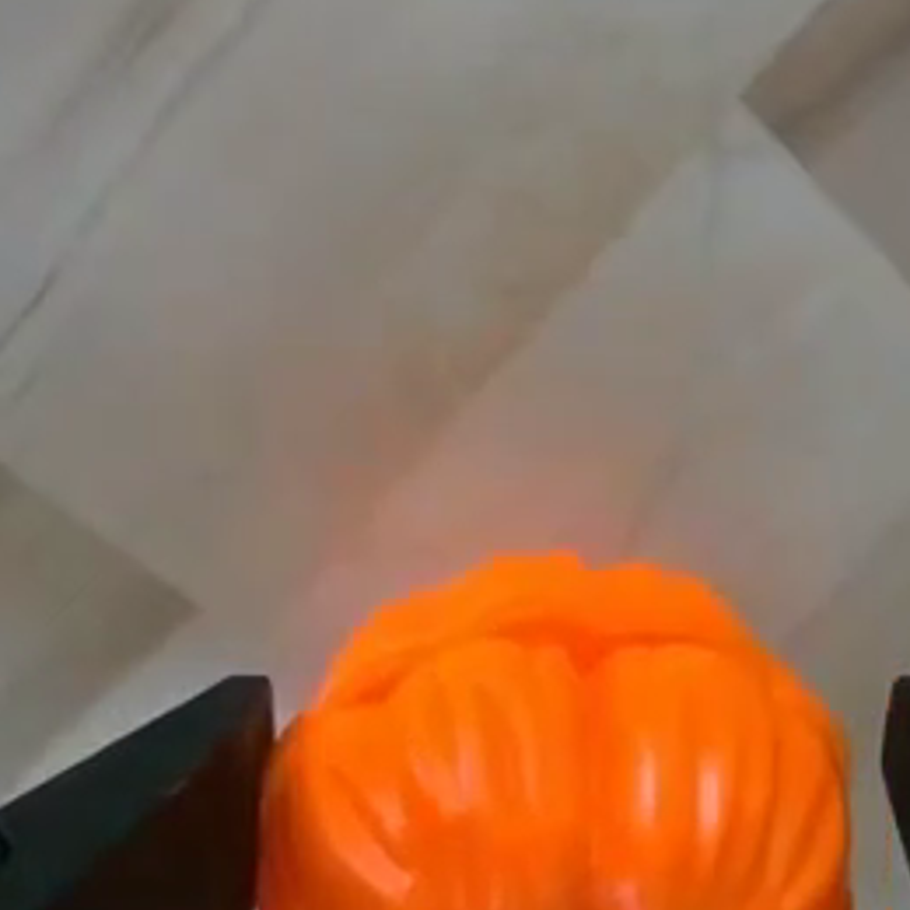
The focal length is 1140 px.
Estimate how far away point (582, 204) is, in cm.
10.3
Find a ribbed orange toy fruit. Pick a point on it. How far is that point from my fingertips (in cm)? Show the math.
Where the fingertips would meet: at (608, 738), depth: about 11.0 cm
Ribbed orange toy fruit: at (558, 827), depth: about 8.5 cm
Forward = object depth - fingertip depth = 8.5 - 11.0 = -2.5 cm
Right of the fingertips: about -0.6 cm
Down from the fingertips: about 0.3 cm
Straight-line distance = sqrt(forward^2 + right^2 + down^2) = sqrt((-2.5)^2 + (-0.6)^2 + 0.3^2) = 2.6 cm
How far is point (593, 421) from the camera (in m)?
0.110
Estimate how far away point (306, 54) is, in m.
0.096
